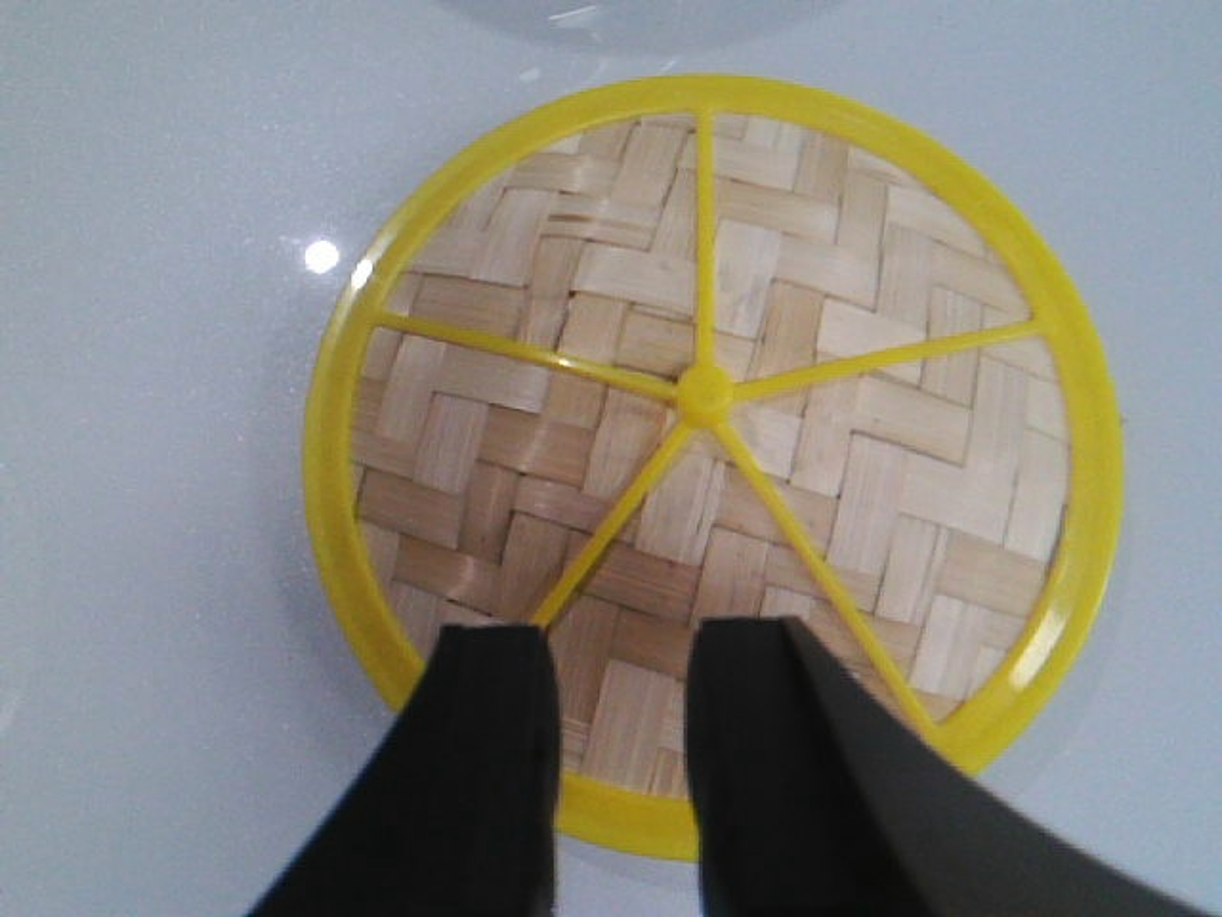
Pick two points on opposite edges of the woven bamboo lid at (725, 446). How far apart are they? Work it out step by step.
Physical size ≈ 21.6 cm
Edge pixels: (323, 569), (1092, 335)
Size in the image = √((1092 − 323)² + (569 − 335)²) = 804 px
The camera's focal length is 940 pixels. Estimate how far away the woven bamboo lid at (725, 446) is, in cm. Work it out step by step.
Depth = focal length × physical size ÷ size in the image = 940 × 21.6 ÷ 804 = 25.3 cm
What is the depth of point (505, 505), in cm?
23.9
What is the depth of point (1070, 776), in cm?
24.7
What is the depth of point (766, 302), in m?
0.24
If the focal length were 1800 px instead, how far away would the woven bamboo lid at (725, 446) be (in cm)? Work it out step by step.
Depth = focal length × physical size ÷ size in the image = 1800 × 21.6 ÷ 804 = 48.4 cm
